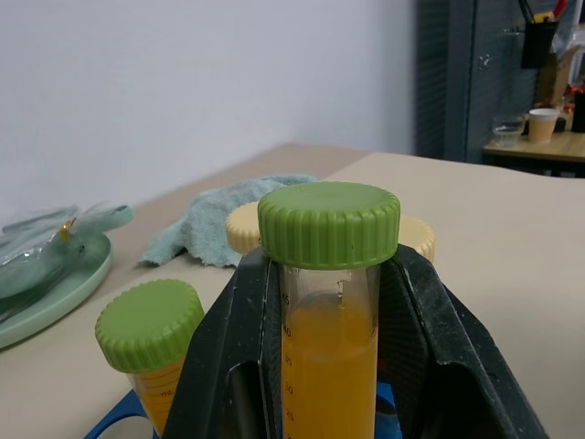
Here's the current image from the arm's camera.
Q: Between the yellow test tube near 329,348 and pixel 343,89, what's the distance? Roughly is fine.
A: 0.83 m.
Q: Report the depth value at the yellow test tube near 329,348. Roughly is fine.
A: 0.08 m.
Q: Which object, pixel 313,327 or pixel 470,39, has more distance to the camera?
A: Pixel 470,39.
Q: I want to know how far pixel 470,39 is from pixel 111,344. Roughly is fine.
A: 1.04 m.
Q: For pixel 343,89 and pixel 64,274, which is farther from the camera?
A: Pixel 343,89.
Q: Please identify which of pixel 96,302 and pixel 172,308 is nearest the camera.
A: Pixel 172,308.
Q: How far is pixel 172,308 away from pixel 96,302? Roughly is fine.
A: 0.26 m.
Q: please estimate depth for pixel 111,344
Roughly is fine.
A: 0.11 m.
